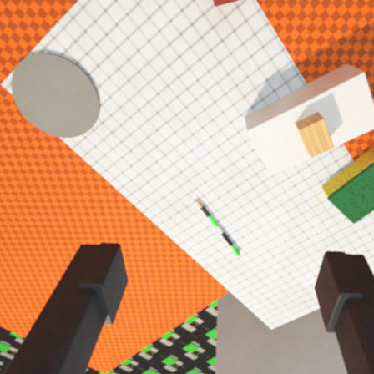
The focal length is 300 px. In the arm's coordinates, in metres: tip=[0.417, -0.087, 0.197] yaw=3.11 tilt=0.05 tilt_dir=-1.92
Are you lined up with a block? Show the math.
Block: pixel (315, 134)
Spot straight below the gripper: (225, 91)
Error right in the image ~ 0.091 m
Error up in the image ~ -0.022 m
Image right, in the arm's axes = (cos(yaw), sin(yaw)) = (cos(3.11), sin(3.11)) = (-1.000, 0.032)
Image up, in the arm's axes = (-sin(yaw), cos(yaw)) = (-0.032, -1.000)
Move = error right * image right + error up * image up = 0.091 * (-1.000, 0.032) + (-0.022) * (-0.032, -1.000) = (-0.090, 0.025) m
New position = tip + move = (0.417, -0.087) + (-0.090, 0.025) = (0.327, -0.062) m
Distance to move = sqrt((-0.090)**2 + 0.025**2) = 0.093 m
Lined up (within 0.02 m)? 0.093 >= 0.02, so no
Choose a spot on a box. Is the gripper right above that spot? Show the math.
Box: pixel (319, 95)
Spot straight below the gripper: (225, 91)
Error right in the image ~ 0.095 m
Error up in the image ~ 0.012 m
Image right, in the arm's axes = (cos(yaw), sin(yaw)) = (cos(3.11), sin(3.11)) = (-1.000, 0.032)
Image up, in the arm's axes = (-sin(yaw), cos(yaw)) = (-0.032, -1.000)
Move = error right * image right + error up * image up = 0.095 * (-1.000, 0.032) + 0.012 * (-0.032, -1.000) = (-0.095, -0.009) m
New position = tip + move = (0.417, -0.087) + (-0.095, -0.009) = (0.322, -0.096) m
Distance to move = sqrt((-0.095)**2 + (-0.009)**2) = 0.095 m
Lined up (within 0.02 m)? 0.095 >= 0.02, so no
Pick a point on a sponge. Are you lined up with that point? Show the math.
Sponge: pixel (367, 184)
Spot straight below the gripper: (225, 91)
Error right in the image ~ 0.181 m
Error up in the image ~ -0.100 m
Image right, in the arm's axes = (cos(yaw), sin(yaw)) = (cos(3.11), sin(3.11)) = (-1.000, 0.032)
Image up, in the arm's axes = (-sin(yaw), cos(yaw)) = (-0.032, -1.000)
Move = error right * image right + error up * image up = 0.181 * (-1.000, 0.032) + (-0.100) * (-0.032, -1.000) = (-0.178, 0.106) m
New position = tip + move = (0.417, -0.087) + (-0.178, 0.106) = (0.239, 0.019) m
Distance to move = sqrt((-0.178)**2 + 0.106**2) = 0.207 m
Lined up (within 0.02 m)? 0.207 >= 0.02, so no
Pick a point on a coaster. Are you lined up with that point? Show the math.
Coaster: pixel (55, 95)
Spot straight below the gripper: (225, 91)
Error right in the image ~ -0.199 m
Error up in the image ~ -0.012 m
Image right, in the arm's axes = (cos(yaw), sin(yaw)) = (cos(3.11), sin(3.11)) = (-1.000, 0.032)
Image up, in the arm's axes = (-sin(yaw), cos(yaw)) = (-0.032, -1.000)
Move = error right * image right + error up * image up = -0.199 * (-1.000, 0.032) + (-0.012) * (-0.032, -1.000) = (0.199, 0.006) m
New position = tip + move = (0.417, -0.087) + (0.199, 0.006) = (0.616, -0.081) m
Distance to move = sqrt(0.199**2 + 0.006**2) = 0.199 m
Lined up (within 0.02 m)? 0.199 >= 0.02, so no
